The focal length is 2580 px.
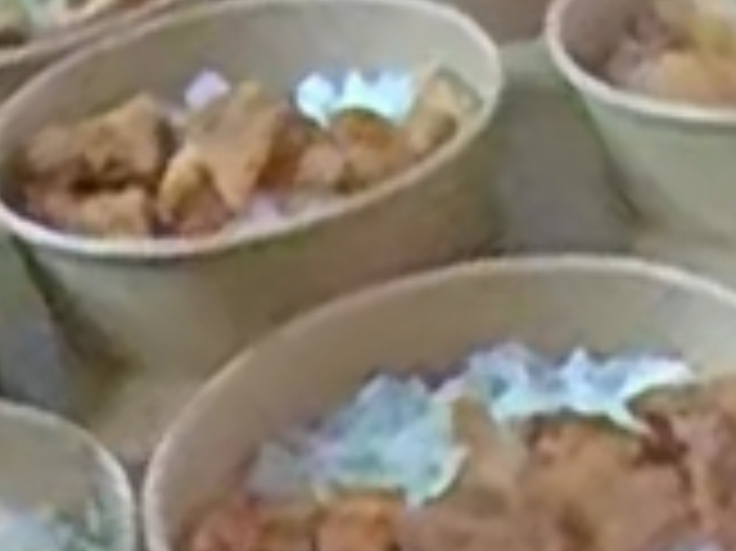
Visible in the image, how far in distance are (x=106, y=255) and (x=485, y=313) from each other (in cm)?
11.2

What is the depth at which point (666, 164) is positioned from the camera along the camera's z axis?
0.705 m

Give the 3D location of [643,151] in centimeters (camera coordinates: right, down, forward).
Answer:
(7.6, -3.4, 70.7)

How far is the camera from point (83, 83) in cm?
75.6

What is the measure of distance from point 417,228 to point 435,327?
6.9 centimetres

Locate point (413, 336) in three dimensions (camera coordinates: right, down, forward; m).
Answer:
(0.011, 0.014, 0.607)

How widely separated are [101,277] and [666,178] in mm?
157

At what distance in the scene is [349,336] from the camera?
60.1 cm

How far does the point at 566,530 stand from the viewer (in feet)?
1.764

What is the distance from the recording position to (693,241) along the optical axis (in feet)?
2.324

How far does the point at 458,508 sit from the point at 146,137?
0.692 feet

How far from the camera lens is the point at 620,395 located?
587 mm

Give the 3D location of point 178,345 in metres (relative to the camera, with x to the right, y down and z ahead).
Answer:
(-0.050, 0.018, 0.680)

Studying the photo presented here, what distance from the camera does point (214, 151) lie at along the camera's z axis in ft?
2.319

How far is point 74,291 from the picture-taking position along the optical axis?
2.206 feet

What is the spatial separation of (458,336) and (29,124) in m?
0.182

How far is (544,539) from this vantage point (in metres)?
0.542
